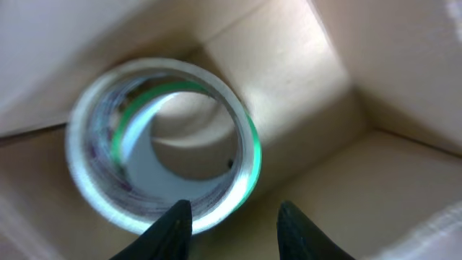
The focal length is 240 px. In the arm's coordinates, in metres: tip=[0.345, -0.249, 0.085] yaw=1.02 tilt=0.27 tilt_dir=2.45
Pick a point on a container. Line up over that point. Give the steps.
Container: pixel (404, 173)
Spot straight below the gripper: (228, 190)
Gap right in the picture ≈ 0.099 m
Gap up in the picture ≈ 0.005 m
Picture right, in the arm's axes = (cos(yaw), sin(yaw)) = (cos(1.02), sin(1.02)) = (0.523, 0.852)
Picture up, in the arm's axes = (-sin(yaw), cos(yaw)) = (-0.852, 0.523)
Move = gap right × picture right + gap up × picture up = 0.099 × (0.523, 0.852) + 0.005 × (-0.852, 0.523) = (0.048, 0.087) m
New position = tip + move = (0.345, -0.249) + (0.048, 0.087) = (0.393, -0.162) m
Length of the move = √(0.048² + 0.087²) = 0.099 m
Lined up already (within 0.02 m)? 0.099 ≥ 0.02, so no
